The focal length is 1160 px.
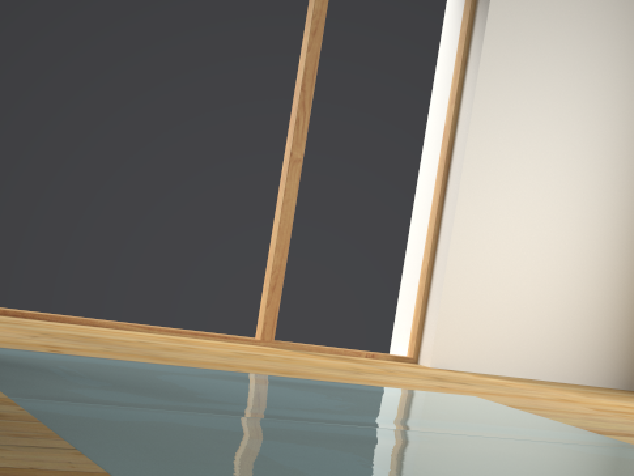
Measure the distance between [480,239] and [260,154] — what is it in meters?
1.40

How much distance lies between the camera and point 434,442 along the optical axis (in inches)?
142

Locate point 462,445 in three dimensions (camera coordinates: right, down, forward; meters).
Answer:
(0.46, 0.65, 3.64)

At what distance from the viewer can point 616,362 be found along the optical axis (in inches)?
282

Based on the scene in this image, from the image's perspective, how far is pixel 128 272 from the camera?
227 inches

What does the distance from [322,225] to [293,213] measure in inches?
7.8

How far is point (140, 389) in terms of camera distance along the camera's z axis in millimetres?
3730

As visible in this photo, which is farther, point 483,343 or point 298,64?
point 483,343

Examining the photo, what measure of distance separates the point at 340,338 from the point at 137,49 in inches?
75.1

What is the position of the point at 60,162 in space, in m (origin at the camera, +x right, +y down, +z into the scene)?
(-1.23, -0.36, 5.58)

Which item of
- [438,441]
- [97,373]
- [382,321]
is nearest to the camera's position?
[438,441]

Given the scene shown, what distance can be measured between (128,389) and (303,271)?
2.63 meters

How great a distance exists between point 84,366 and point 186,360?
31.9 inches

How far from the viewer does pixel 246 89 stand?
19.7 ft

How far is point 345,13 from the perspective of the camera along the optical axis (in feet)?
20.6

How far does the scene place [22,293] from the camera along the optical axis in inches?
217

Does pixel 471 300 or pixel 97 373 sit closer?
pixel 97 373

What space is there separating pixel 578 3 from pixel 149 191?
281 cm

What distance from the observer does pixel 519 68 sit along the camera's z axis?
6.66 meters

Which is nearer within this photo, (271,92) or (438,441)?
(438,441)

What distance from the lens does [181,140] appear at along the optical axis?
5.86 m

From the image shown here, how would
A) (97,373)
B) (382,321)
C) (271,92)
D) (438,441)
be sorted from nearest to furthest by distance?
(438,441)
(97,373)
(271,92)
(382,321)

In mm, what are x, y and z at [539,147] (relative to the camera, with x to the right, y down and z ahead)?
(1286, -523, 6761)
